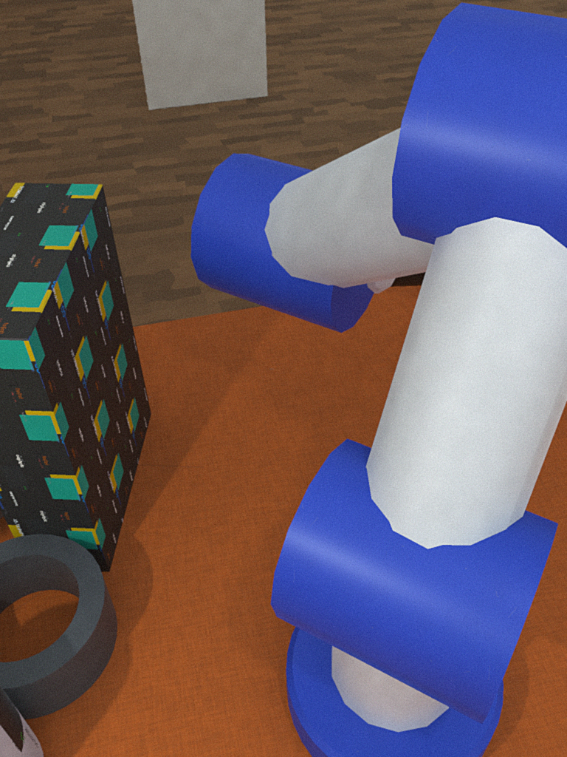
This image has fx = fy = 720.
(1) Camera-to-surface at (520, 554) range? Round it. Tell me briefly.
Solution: The surface at (520, 554) is at a depth of 0.32 m.
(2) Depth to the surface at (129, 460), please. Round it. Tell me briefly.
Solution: The scene depth at the surface at (129, 460) is 0.59 m.
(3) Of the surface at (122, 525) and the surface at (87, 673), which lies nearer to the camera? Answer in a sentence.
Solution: Between the surface at (87, 673) and the surface at (122, 525), the nearer to the camera turns out to be the surface at (87, 673).
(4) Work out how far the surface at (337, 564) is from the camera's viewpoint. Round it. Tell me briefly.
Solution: The surface at (337, 564) is at a depth of 0.34 m.
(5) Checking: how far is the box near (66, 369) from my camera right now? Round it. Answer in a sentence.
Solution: Relative to the camera, the box near (66, 369) sits at a depth of 0.44 m.
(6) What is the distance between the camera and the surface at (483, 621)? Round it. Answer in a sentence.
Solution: The estimated depth of the surface at (483, 621) from the camera is 0.31 m.
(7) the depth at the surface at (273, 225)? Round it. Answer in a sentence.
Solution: Relative to the camera, the surface at (273, 225) sits at a depth of 0.47 m.
